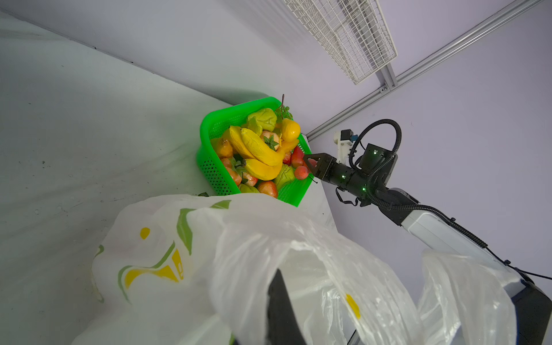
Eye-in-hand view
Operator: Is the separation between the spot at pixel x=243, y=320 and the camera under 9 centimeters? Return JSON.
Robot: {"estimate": true}
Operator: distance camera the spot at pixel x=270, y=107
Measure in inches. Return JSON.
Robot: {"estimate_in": 22.9}
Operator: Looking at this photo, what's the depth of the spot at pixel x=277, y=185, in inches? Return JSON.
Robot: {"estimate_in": 22.1}
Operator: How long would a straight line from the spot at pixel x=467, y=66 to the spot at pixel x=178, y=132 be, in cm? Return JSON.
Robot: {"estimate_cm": 89.6}
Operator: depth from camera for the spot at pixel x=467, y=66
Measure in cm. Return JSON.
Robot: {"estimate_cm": 63.0}
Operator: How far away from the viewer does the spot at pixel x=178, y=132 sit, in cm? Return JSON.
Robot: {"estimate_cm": 42.2}
